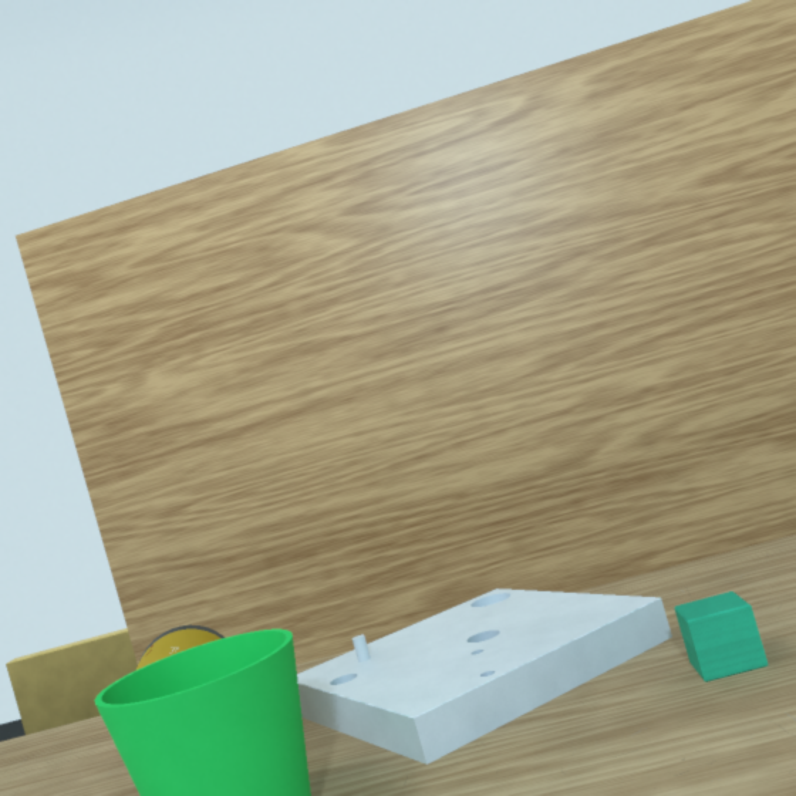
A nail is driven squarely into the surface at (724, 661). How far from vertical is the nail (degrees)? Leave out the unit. 90
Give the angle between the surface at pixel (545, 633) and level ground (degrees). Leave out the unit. 0
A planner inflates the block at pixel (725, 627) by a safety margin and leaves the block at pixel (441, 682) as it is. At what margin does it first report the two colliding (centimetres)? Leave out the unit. 4.2
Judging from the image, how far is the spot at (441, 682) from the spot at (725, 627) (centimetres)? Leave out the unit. 14.8
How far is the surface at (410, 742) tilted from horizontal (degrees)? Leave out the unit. 90
